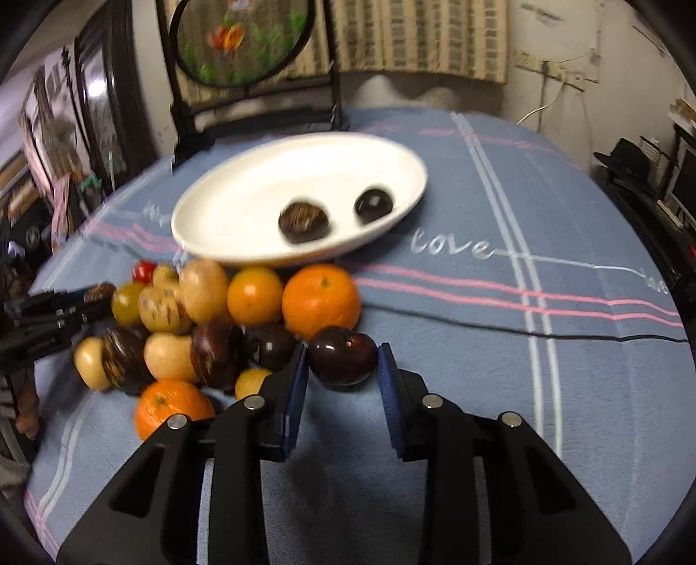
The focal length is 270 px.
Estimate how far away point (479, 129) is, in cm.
37.3
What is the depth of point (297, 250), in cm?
15.9
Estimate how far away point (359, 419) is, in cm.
11.9
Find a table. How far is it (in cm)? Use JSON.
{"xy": [543, 347], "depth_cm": 12.4}
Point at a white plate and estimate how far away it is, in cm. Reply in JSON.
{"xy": [244, 208], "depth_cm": 26.3}
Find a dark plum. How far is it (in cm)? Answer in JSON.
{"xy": [342, 357], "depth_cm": 11.3}
